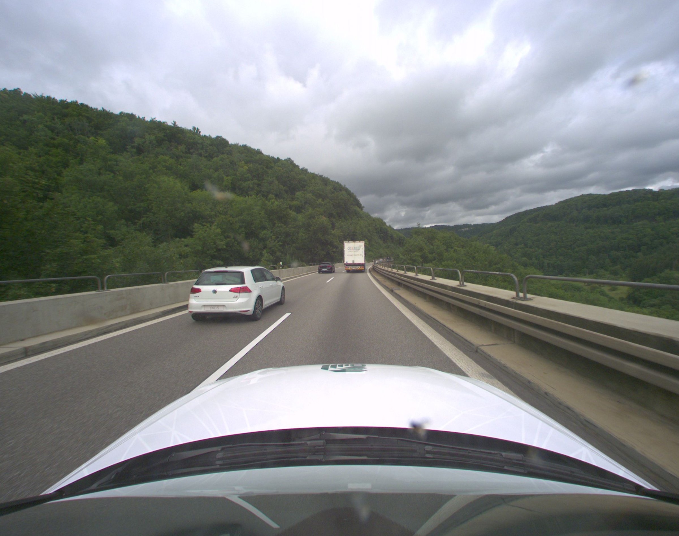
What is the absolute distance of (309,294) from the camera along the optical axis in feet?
42.1

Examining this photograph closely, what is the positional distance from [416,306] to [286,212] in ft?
206

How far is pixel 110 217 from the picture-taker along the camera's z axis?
45.3 m

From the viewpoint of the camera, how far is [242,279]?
6.52m

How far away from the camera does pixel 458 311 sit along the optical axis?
676 cm

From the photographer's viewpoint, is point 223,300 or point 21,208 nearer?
point 223,300

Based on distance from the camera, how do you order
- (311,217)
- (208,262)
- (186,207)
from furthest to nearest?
(311,217) > (186,207) > (208,262)

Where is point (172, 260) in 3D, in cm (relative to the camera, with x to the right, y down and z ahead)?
(-986, -46, 1620)

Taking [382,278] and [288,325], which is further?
[382,278]

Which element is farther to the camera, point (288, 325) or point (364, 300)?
point (364, 300)

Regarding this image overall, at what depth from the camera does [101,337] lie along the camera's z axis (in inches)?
228

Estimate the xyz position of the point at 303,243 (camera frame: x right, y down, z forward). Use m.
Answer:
(-9.99, -6.81, 76.70)

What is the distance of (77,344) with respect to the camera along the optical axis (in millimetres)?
5312

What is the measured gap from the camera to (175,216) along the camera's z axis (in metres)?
48.0

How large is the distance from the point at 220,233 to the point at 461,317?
1815 inches

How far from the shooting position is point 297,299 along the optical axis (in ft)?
37.2

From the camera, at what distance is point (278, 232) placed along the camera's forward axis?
203 feet

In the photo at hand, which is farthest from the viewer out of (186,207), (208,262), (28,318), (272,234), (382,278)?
(272,234)

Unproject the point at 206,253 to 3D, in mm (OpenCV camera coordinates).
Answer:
(-25475, -2737, 52596)

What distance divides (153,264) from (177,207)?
41723 mm

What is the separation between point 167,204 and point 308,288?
4468cm

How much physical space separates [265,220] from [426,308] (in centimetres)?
6241

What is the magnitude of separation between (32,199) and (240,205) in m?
54.8
